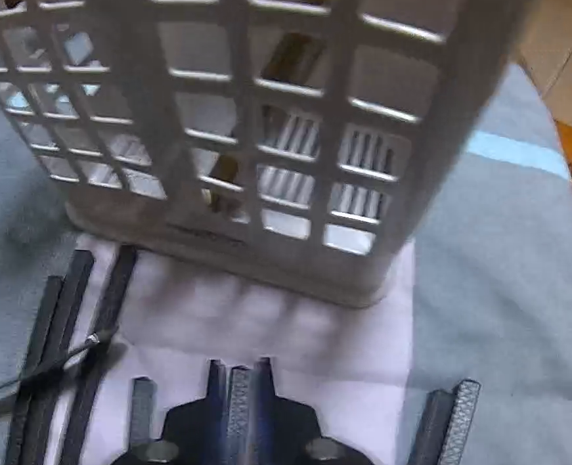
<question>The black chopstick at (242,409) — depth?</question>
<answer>approximately 11 centimetres</answer>
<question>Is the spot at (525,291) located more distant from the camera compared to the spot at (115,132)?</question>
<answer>yes</answer>
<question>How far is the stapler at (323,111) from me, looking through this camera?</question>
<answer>I don't see a stapler.</answer>
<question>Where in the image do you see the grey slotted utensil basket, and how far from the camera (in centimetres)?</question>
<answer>(248,74), 7 centimetres</answer>
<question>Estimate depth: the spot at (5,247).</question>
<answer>approximately 15 centimetres</answer>
